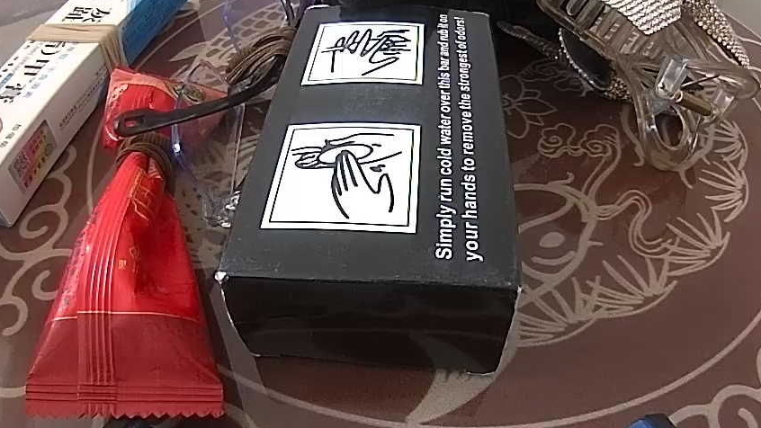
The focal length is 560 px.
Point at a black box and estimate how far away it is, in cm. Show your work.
Position in the image: (383, 178)
Edges: (247, 174), (513, 194)
Apparent size = √((513 - 247)² + (194 - 174)²) = 267 px
Real size ≈ 5.6 cm
Depth = focal length × real size / apparent size = 560 × 5.6 / 267 = 11.7 cm
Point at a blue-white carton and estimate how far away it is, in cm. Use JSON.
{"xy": [59, 88], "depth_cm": 15.7}
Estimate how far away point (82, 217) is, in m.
0.15
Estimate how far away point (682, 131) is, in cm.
16.5
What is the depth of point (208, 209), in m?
0.15
